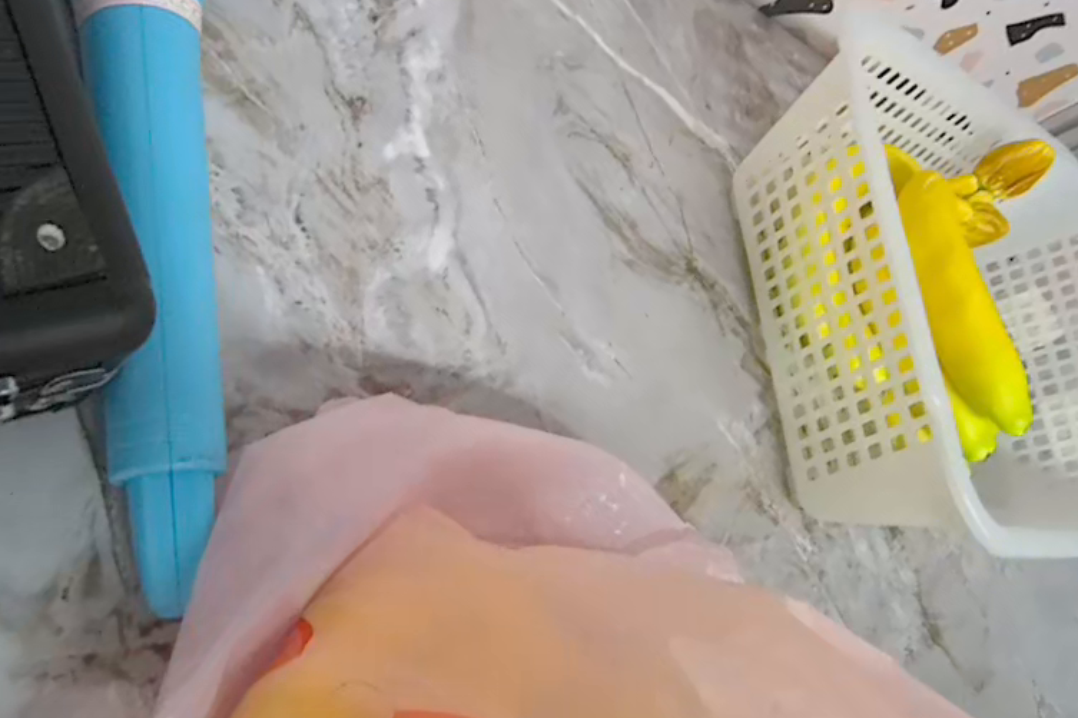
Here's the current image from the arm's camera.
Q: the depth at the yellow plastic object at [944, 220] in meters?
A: About 0.507 m.
